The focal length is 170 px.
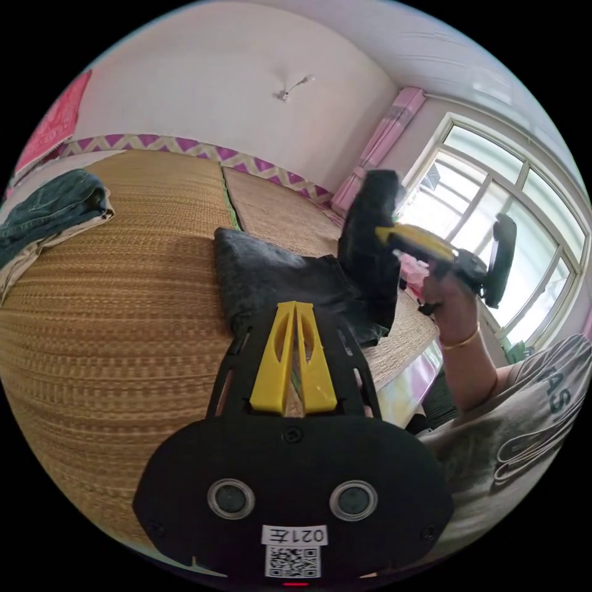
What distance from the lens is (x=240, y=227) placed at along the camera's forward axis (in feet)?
2.220

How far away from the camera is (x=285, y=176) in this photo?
2.384m

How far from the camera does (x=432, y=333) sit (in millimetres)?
1019

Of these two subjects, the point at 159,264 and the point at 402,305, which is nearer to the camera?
the point at 159,264

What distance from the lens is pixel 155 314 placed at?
0.857 ft

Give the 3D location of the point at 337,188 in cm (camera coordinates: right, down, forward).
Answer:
(77.4, -216.6, 287.4)

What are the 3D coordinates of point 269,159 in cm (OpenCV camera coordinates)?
(-41.1, -212.9, 207.5)

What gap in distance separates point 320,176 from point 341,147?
660 millimetres

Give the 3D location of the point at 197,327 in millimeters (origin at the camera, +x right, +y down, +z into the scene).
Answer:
(-190, 49, 297)

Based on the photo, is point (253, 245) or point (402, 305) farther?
point (402, 305)

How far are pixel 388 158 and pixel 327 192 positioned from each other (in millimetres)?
1309

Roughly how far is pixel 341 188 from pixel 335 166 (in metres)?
0.436

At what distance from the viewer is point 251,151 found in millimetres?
1875

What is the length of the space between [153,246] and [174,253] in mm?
69

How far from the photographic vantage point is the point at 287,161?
2195mm

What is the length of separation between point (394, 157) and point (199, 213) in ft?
10.667

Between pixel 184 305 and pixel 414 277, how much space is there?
6.683ft

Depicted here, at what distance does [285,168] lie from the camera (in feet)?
7.480

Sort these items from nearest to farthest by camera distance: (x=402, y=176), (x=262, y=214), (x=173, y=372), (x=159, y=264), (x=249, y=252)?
(x=173, y=372) → (x=159, y=264) → (x=249, y=252) → (x=262, y=214) → (x=402, y=176)

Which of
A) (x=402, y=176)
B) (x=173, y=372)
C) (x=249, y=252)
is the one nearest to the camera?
(x=173, y=372)

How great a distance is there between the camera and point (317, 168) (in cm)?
244.5

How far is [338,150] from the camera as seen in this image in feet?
7.391
